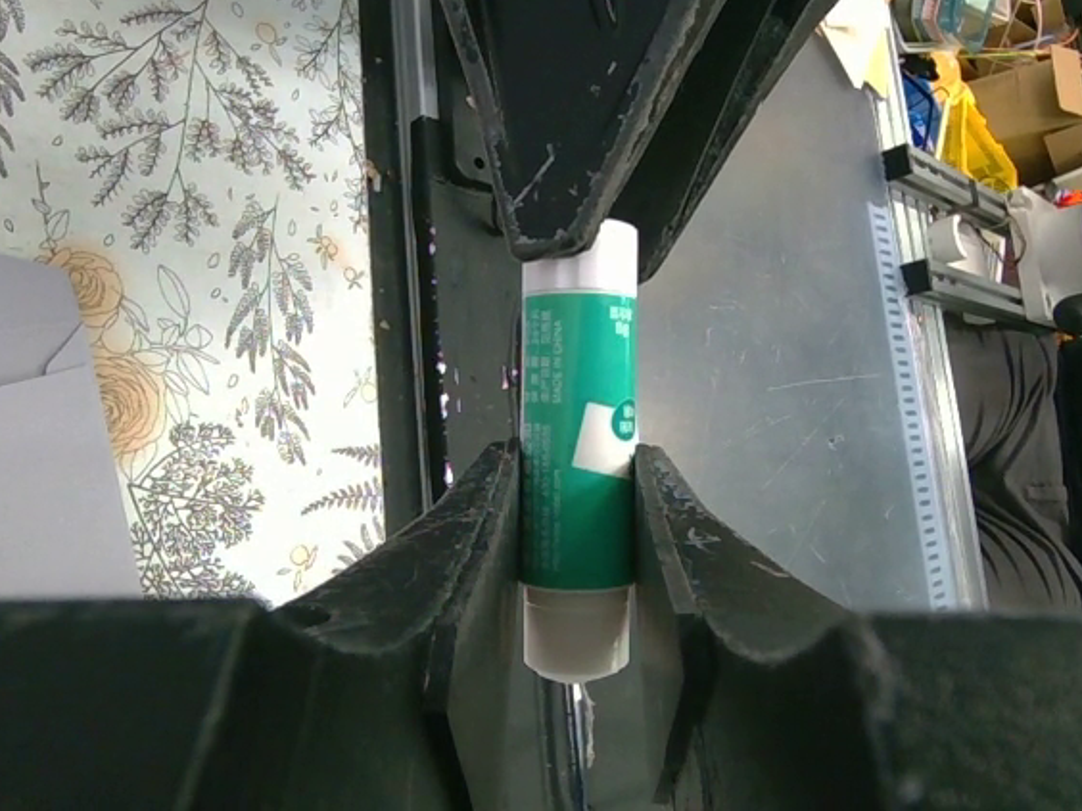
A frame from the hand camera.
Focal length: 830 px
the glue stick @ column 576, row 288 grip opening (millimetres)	18
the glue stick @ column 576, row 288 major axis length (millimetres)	69
